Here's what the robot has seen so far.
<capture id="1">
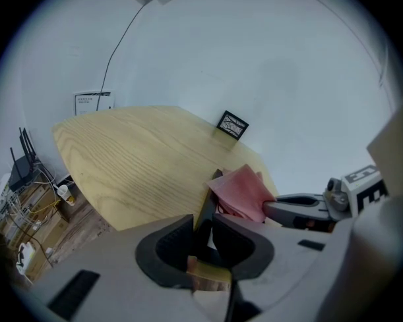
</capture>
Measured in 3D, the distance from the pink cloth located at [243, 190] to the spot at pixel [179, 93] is 24.2 inches.
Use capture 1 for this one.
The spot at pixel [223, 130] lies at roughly 21.5 inches from the camera.
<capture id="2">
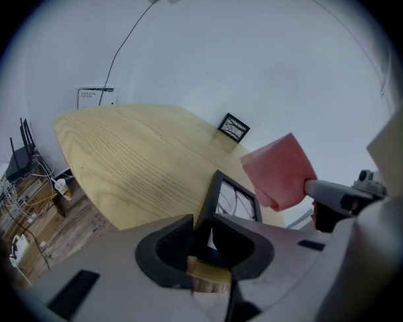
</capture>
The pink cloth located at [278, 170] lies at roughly 5.1 inches from the camera.
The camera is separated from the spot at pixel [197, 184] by 6.2 inches.
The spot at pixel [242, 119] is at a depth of 19.7 inches.
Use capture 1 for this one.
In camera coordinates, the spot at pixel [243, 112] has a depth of 18.9 inches.
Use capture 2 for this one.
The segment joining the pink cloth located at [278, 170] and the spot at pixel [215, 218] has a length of 4.7 inches.
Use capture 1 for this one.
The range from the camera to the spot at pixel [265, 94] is 16.0 inches.
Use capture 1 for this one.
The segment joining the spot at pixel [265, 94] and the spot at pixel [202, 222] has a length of 24.0 inches.
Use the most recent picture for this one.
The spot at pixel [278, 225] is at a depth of 6.8 inches.
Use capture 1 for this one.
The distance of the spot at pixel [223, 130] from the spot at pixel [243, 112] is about 5.8 inches.
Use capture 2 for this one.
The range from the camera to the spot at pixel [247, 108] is 18.5 inches.
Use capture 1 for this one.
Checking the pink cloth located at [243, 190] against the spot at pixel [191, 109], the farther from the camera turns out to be the spot at pixel [191, 109].
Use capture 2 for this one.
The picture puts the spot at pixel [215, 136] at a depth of 16.6 inches.
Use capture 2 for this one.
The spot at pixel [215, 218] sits 3.7 inches from the camera.
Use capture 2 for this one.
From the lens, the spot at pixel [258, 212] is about 6.1 inches away.
